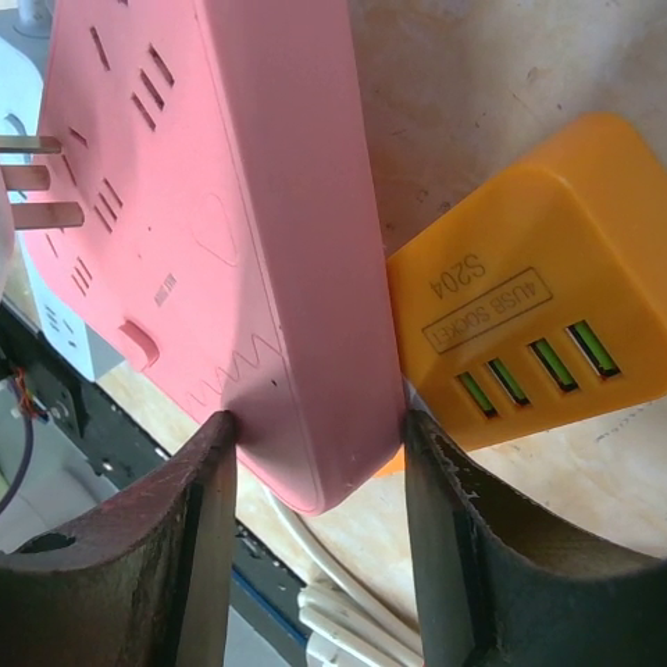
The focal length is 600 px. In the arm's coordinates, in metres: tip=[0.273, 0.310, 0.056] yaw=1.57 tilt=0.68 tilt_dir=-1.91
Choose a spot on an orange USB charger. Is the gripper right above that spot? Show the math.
Orange USB charger: at (563, 284)
Going straight down, the gripper lands at: (328, 420)
Offset right in the picture: about 0.043 m
Offset up in the picture: about 0.052 m
Picture right, in the arm's axes = (cos(yaw), sin(yaw)) = (cos(1.57), sin(1.57)) = (0.001, 1.000)
Picture up, in the arm's axes = (-sin(yaw), cos(yaw)) = (-1.000, 0.001)
Move = offset right * picture right + offset up * picture up = 0.043 * (0.001, 1.000) + 0.052 * (-1.000, 0.001) = (-0.052, 0.043) m
Target = tip + move = (0.273, 0.310) + (-0.052, 0.043) = (0.221, 0.353) m
Distance to move = sqrt((-0.052)^2 + 0.043^2) = 0.067 m
Lined up (within 0.02 m)? 0.067 >= 0.02, so no
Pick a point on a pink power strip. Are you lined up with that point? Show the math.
Pink power strip: at (220, 267)
Going straight down, the gripper lands at: (328, 420)
Offset right in the picture: about -0.014 m
Offset up in the picture: about 0.047 m
Picture right, in the arm's axes = (cos(yaw), sin(yaw)) = (cos(1.57), sin(1.57)) = (0.001, 1.000)
Picture up, in the arm's axes = (-sin(yaw), cos(yaw)) = (-1.000, 0.001)
Move = offset right * picture right + offset up * picture up = -0.014 * (0.001, 1.000) + 0.047 * (-1.000, 0.001) = (-0.047, -0.014) m
Target = tip + move = (0.273, 0.310) + (-0.047, -0.014) = (0.226, 0.296) m
Distance to move = sqrt((-0.047)^2 + (-0.014)^2) = 0.049 m
Lined up (within 0.02 m)? 0.049 >= 0.02, so no
